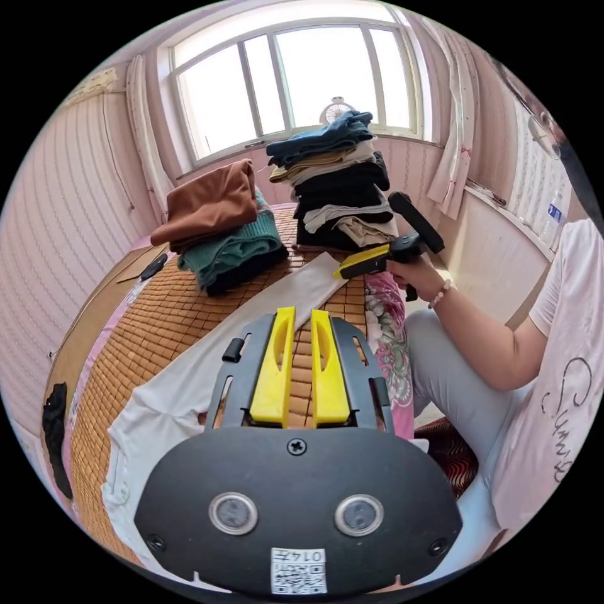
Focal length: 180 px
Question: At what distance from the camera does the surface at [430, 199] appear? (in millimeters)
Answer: roughly 1088 mm

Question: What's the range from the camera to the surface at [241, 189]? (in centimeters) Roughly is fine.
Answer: roughly 36 cm

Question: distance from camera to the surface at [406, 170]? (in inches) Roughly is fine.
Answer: roughly 39 in

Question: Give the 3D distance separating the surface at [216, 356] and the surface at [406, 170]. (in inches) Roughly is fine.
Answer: roughly 66 in

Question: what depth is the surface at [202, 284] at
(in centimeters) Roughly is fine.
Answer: roughly 41 cm

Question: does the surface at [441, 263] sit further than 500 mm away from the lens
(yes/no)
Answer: yes

